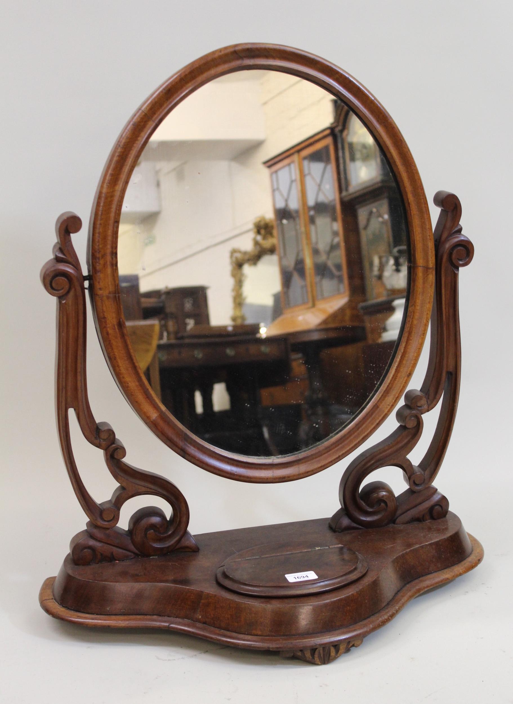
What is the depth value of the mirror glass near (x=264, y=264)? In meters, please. 1.49 m
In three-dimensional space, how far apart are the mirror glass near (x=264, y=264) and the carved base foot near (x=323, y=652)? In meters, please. 0.51 m
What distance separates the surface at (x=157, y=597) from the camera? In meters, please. 1.31 m
